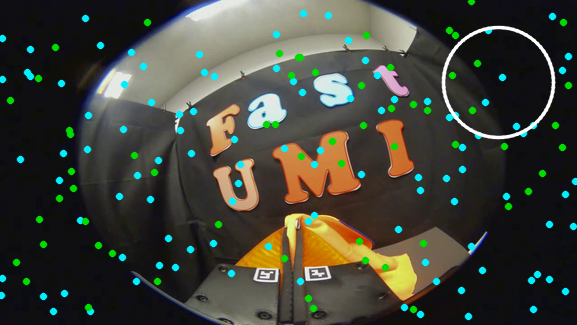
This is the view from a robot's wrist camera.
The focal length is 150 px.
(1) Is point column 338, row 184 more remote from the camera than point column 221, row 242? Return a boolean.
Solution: false
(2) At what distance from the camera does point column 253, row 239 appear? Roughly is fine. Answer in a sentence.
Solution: Point column 253, row 239 sits 0.83 m from the camera.
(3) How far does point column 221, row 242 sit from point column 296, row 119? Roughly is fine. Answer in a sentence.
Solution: Measured in 3D, the distance from point column 296, row 119 to point column 221, row 242 is 1.07 m.
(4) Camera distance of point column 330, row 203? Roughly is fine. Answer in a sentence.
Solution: The image puts point column 330, row 203 at a depth of 0.70 m.
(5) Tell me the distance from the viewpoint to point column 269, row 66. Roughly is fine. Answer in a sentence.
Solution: In this image, the depth of point column 269, row 66 is roughly 0.82 m.
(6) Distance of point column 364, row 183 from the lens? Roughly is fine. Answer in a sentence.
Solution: Seen from the camera, point column 364, row 183 lies at a depth of 0.66 m.
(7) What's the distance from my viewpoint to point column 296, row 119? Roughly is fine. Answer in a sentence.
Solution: In this image, the depth of point column 296, row 119 is roughly 0.76 m.
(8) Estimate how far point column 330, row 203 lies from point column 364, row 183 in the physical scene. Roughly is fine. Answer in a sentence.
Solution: The actual distance between point column 364, row 183 and point column 330, row 203 is close to 0.20 m.
